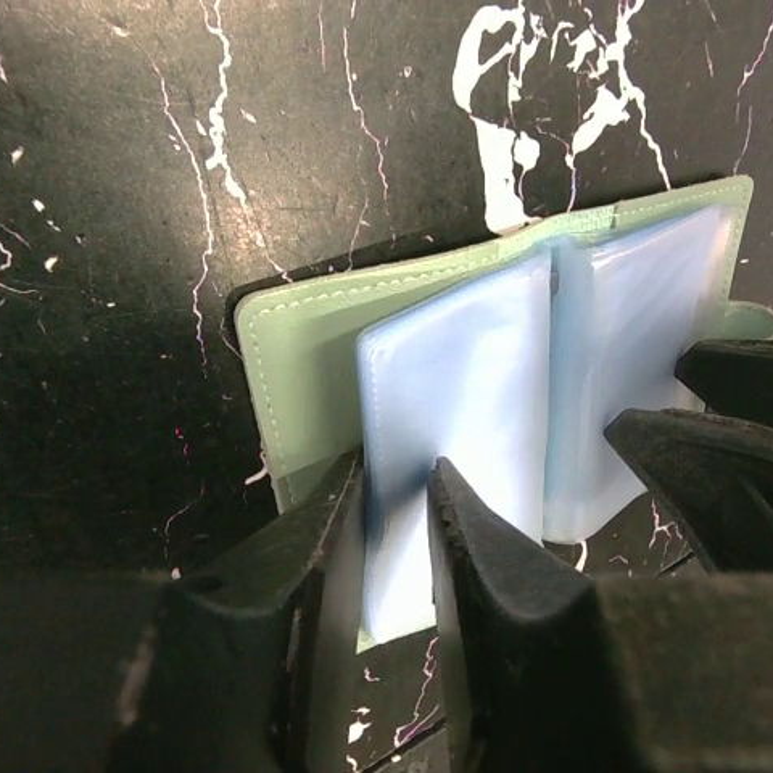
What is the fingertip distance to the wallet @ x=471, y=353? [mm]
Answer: roughly 33 millimeters
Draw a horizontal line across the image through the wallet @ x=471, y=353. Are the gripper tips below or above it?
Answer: below
